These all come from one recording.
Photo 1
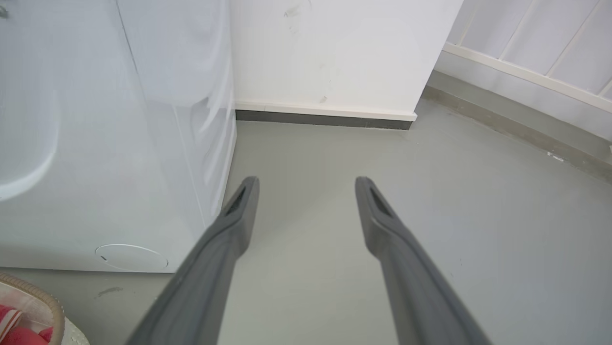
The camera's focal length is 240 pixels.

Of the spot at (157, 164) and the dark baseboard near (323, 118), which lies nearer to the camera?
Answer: The spot at (157, 164)
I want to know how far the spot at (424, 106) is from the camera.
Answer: 1174 mm
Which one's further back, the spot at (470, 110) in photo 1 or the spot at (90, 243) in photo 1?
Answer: The spot at (470, 110) in photo 1
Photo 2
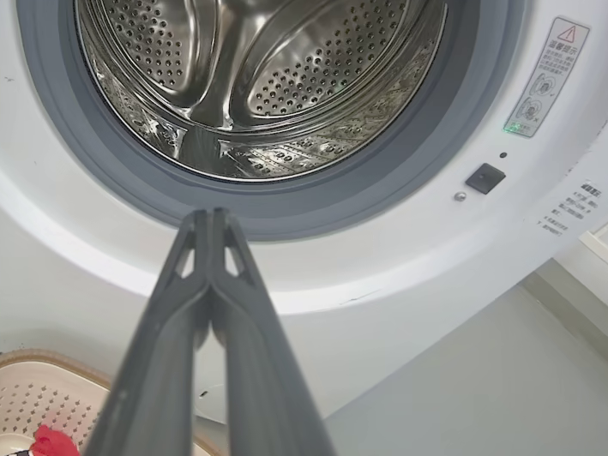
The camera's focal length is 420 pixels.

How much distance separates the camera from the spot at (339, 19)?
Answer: 642 mm
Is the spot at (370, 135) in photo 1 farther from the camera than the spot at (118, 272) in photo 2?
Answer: Yes
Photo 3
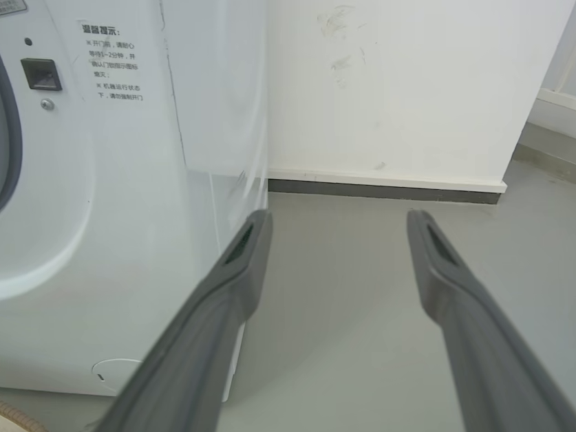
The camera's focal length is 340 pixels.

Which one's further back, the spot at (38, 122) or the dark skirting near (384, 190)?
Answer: The dark skirting near (384, 190)
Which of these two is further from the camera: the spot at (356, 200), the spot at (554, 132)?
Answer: The spot at (554, 132)
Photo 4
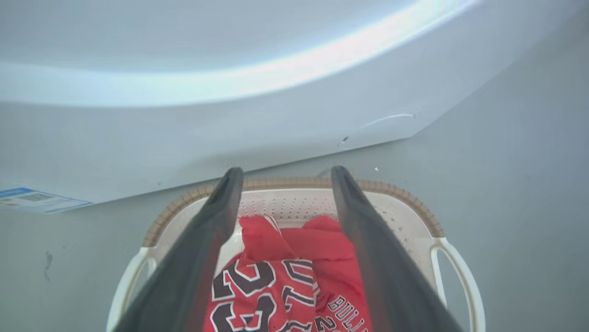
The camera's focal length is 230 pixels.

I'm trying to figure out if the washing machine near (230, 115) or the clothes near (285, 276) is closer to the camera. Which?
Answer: The washing machine
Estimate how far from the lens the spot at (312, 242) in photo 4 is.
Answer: 313 mm
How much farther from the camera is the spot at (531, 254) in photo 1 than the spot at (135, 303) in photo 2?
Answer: 208 mm
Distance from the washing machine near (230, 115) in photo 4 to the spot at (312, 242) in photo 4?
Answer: 208 mm
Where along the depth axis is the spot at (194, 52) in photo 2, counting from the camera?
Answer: 652 mm
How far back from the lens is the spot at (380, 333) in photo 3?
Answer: 630 mm
